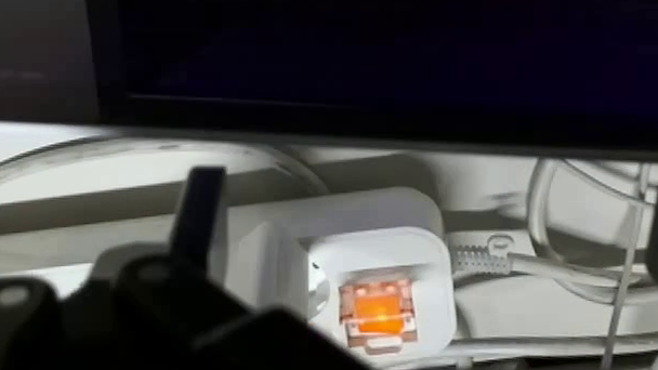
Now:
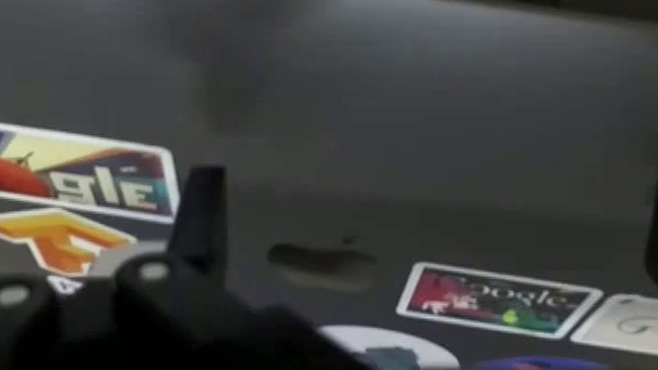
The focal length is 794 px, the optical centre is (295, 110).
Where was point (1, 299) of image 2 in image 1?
on the gripper
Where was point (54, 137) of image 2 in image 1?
out of view
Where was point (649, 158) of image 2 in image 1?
moved
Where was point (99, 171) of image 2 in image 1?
out of view
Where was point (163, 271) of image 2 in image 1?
on the gripper
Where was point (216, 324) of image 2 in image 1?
on the gripper
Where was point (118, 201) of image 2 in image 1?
out of view
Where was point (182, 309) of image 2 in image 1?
on the gripper
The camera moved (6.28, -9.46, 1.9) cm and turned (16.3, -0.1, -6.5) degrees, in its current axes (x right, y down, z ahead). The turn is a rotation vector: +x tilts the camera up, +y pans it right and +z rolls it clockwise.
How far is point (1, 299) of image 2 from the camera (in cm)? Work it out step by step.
Match in image 1: it moves with the camera, so can't triangulate
Depth ≈ 10.5 cm
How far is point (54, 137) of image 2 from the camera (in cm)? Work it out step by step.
Match in image 1: out of view, so can't triangulate
Depth ≈ 16.5 cm
